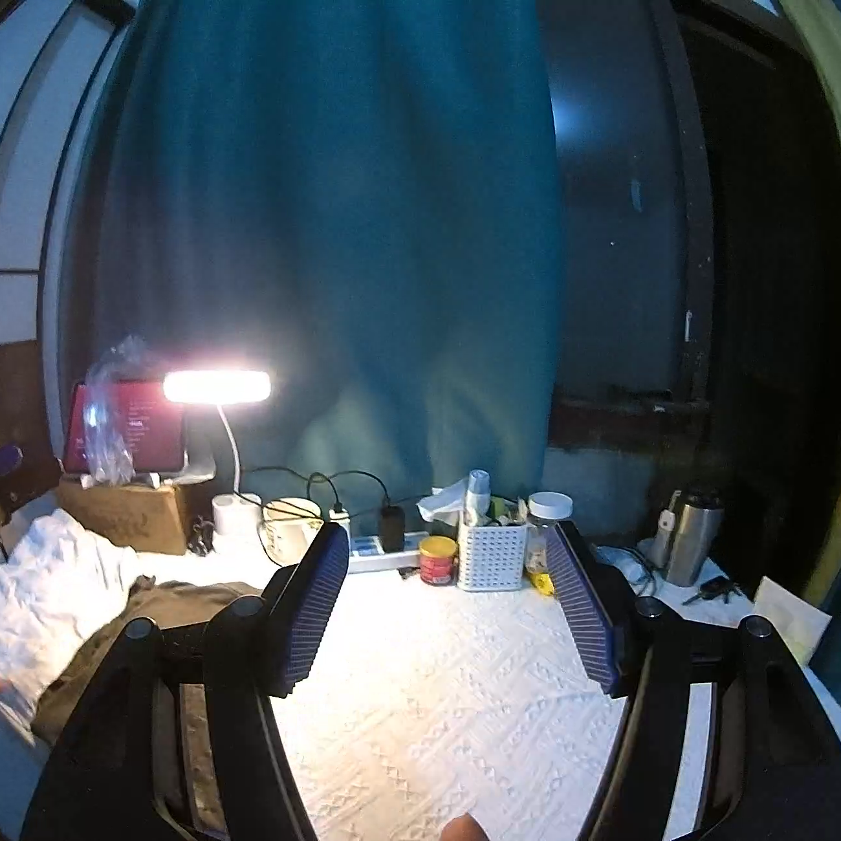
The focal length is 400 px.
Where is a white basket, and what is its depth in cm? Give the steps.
Position in the image: (490, 550)
Edge pixels: (459, 557), (524, 557)
Size in pixels = 524 − 459 = 65 px
True size ≈ 9.7 cm
Distance from the camera = focal length × true size ÷ size in pixels = 400 × 9.7 ÷ 65 = 59.7 cm
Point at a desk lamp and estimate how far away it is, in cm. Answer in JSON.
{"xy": [217, 389], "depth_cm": 49.1}
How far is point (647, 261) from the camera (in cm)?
61.3
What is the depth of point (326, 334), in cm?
55.5
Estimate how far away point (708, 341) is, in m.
0.619
